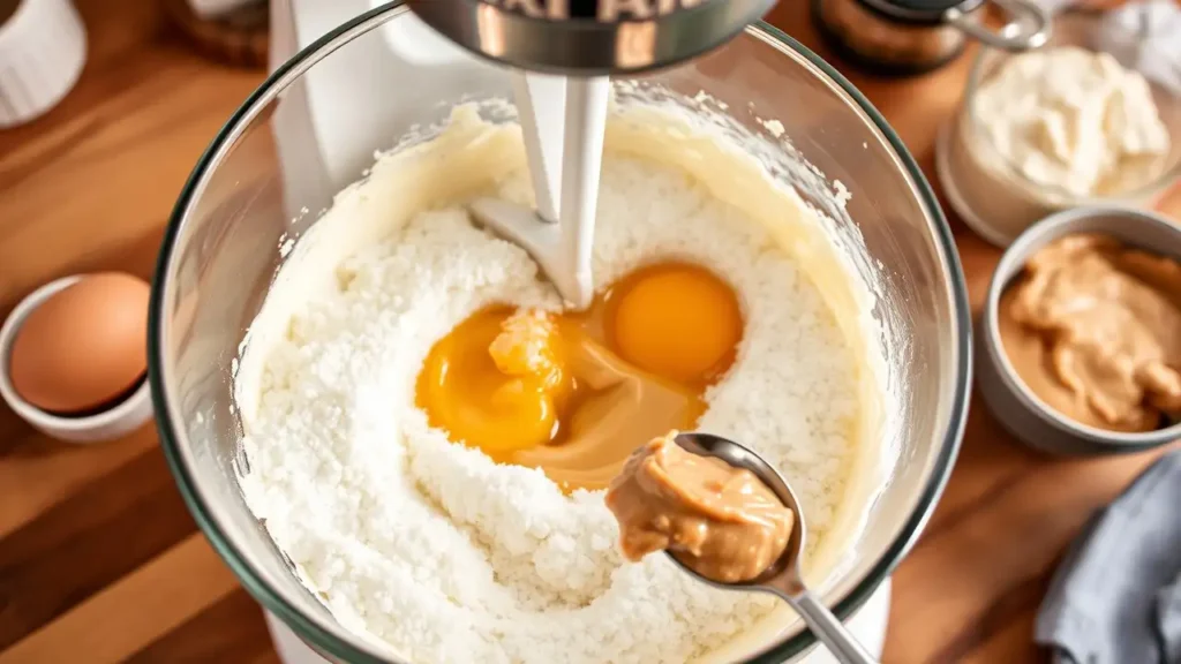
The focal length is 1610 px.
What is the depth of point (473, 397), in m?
0.485
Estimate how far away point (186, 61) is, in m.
0.573
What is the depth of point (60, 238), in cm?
54.4
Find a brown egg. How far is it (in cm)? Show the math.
Location: (83, 344)
Endpoints: (25, 399), (147, 283)
Apparent size = √((147 − 25)² + (399 − 283)²) = 168 px
Physical size ≈ 5.2 cm
Depth = focal length × physical size / apparent size = 1610 × 5.2 / 168 = 49.8 cm
